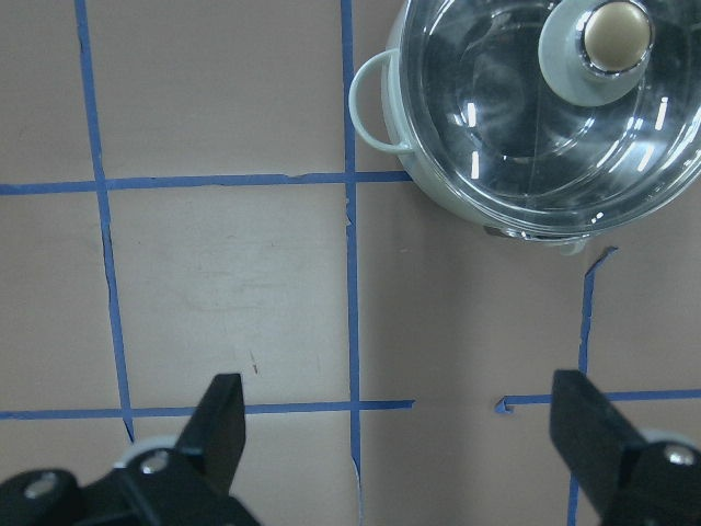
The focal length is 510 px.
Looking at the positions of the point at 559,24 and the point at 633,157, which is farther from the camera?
the point at 633,157

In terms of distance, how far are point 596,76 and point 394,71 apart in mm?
131

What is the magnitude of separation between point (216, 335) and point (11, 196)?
0.773ft

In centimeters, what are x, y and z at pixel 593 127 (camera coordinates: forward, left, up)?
(41.0, -18.7, 10.7)

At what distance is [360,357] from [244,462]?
6.79 inches

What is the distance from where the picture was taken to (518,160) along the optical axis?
17.32 inches

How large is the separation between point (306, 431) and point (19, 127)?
409mm

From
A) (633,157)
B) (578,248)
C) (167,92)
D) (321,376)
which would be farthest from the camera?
(321,376)

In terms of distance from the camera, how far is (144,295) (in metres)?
0.51

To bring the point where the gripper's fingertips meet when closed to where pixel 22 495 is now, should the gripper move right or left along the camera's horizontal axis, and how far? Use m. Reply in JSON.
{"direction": "left", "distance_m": 0.071}

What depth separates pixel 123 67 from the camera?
1.545ft

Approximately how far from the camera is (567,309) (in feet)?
1.73

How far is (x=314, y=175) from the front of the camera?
1.620 feet

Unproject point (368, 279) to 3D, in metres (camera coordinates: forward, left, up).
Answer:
(0.515, -0.009, -0.019)

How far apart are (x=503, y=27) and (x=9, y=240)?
496mm

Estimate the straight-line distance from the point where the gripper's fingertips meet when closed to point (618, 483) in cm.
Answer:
8.2

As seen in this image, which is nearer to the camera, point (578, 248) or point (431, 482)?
point (578, 248)

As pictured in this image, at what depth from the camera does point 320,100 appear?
1.577 ft

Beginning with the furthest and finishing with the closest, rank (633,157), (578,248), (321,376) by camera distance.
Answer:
(321,376)
(578,248)
(633,157)

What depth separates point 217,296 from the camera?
0.52 meters

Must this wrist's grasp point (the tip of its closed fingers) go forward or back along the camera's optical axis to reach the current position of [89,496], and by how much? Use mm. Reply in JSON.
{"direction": "back", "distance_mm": 62}

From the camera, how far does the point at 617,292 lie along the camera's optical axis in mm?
524

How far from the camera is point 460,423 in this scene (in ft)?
1.80

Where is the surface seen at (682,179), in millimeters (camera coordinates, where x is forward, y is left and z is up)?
(363, -230, 58)

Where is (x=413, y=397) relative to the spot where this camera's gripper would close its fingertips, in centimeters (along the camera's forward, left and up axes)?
(38.1, -4.5, -10.5)

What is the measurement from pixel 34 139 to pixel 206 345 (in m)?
0.25

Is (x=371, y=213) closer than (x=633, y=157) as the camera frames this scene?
No
